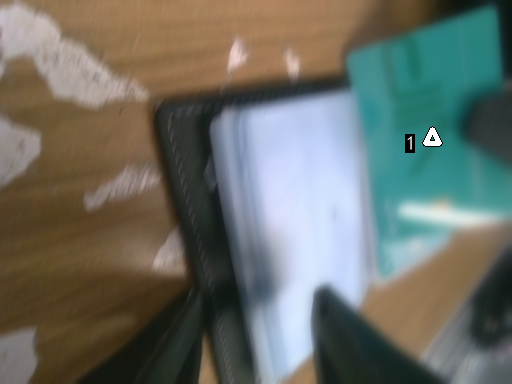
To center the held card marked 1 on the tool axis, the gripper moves 7cm right and 4cm up.
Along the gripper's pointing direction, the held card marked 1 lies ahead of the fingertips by 5cm.
